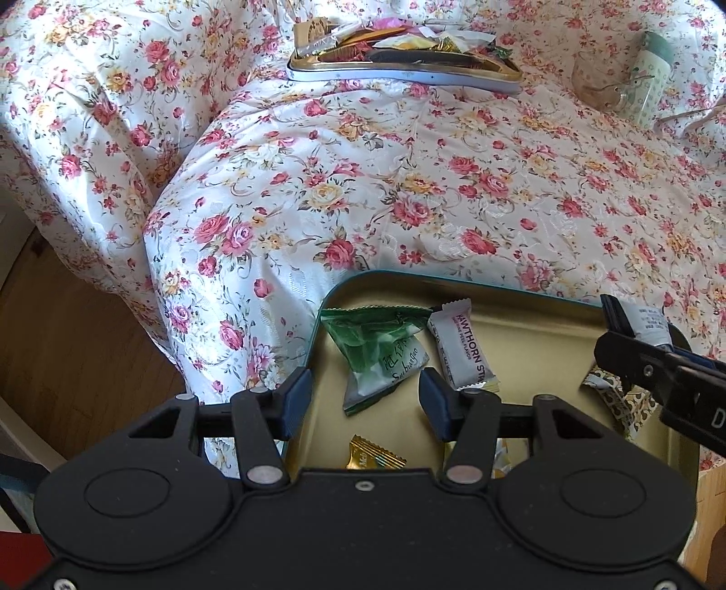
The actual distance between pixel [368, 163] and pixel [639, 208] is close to thirty centimetres.
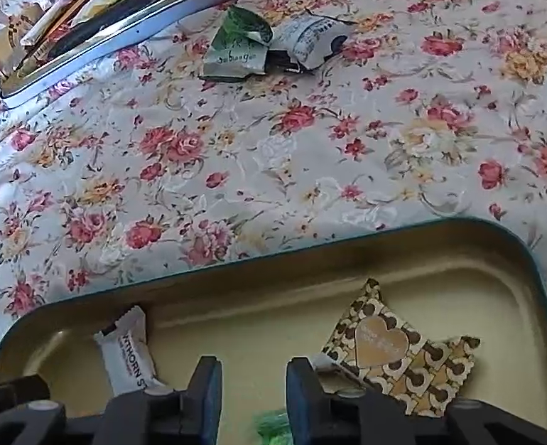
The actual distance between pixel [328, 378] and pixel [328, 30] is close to twenty-three centimetres.
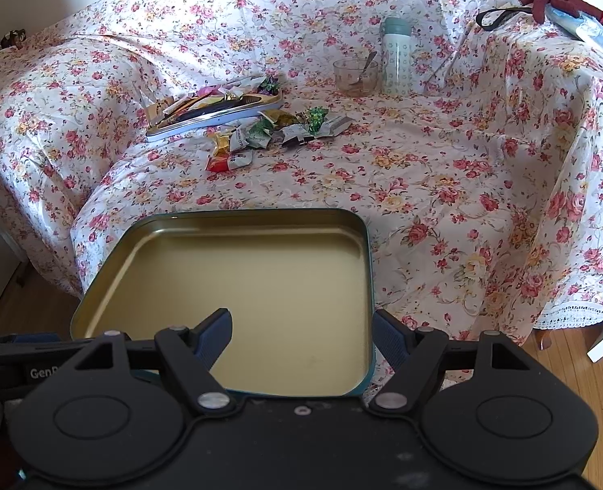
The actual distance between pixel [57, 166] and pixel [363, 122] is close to fifty-nine centimetres.
